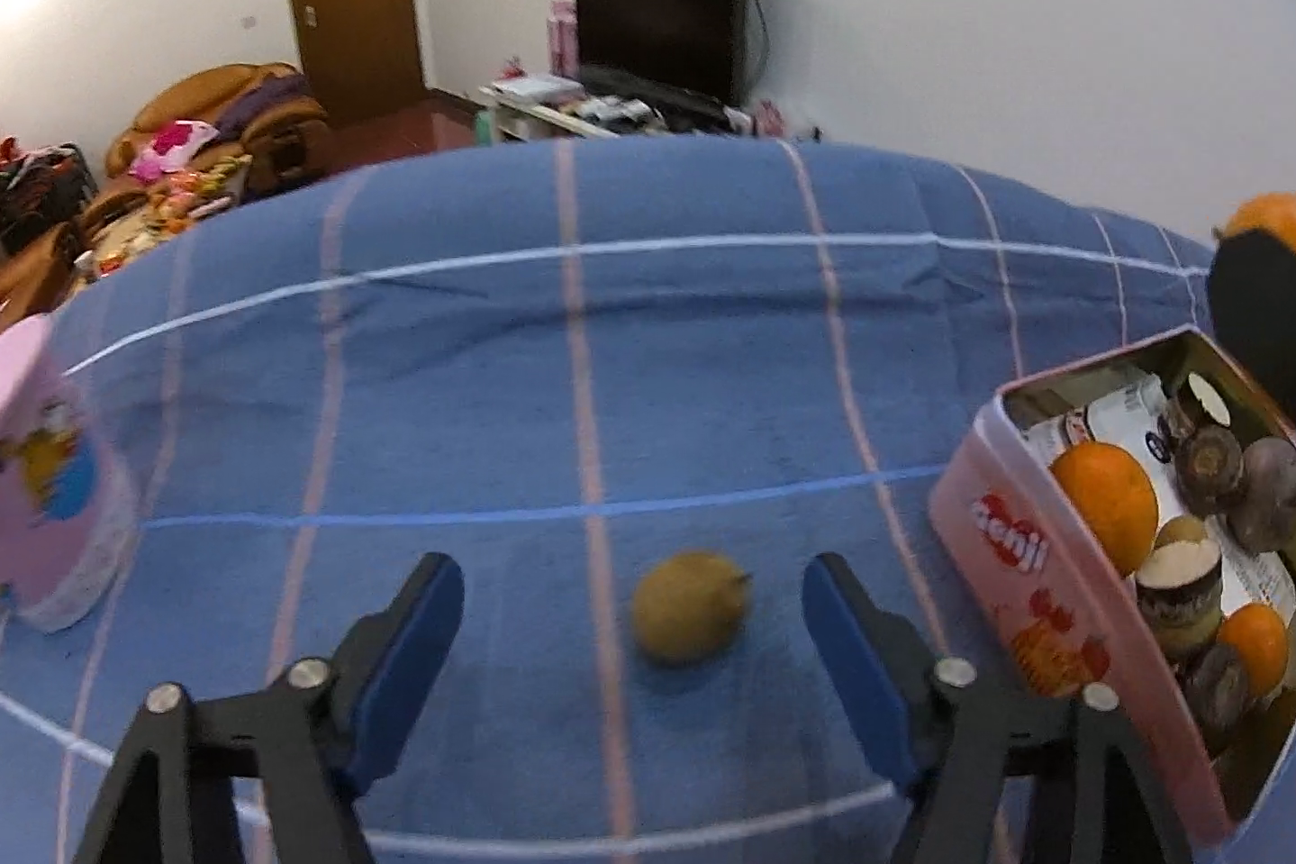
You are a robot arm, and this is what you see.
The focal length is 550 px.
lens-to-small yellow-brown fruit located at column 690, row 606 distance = 0.119 meters.
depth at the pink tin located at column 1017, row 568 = 0.119 meters.
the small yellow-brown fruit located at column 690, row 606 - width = 0.028 meters.
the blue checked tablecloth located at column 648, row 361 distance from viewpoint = 0.183 meters.
